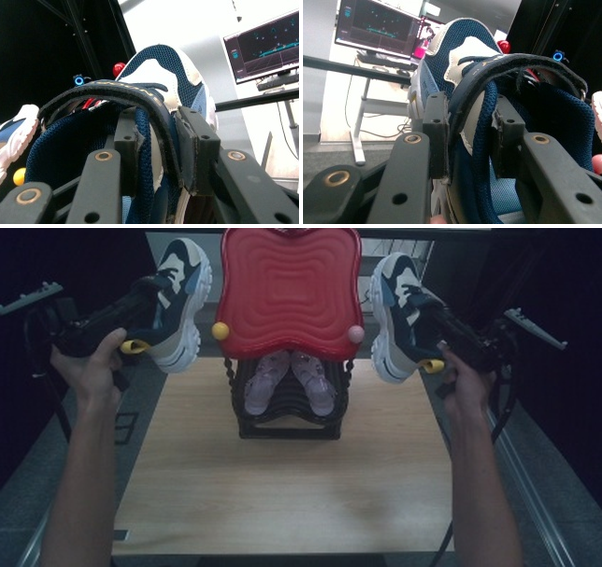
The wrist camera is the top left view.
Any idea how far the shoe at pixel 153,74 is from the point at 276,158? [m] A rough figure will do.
2.04
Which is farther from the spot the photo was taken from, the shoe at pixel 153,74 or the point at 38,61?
point at 38,61
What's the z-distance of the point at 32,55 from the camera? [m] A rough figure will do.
1.26
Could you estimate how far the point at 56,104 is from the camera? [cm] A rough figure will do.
11
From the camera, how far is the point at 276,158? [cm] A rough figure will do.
182
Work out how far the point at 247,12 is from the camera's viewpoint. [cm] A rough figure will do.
142
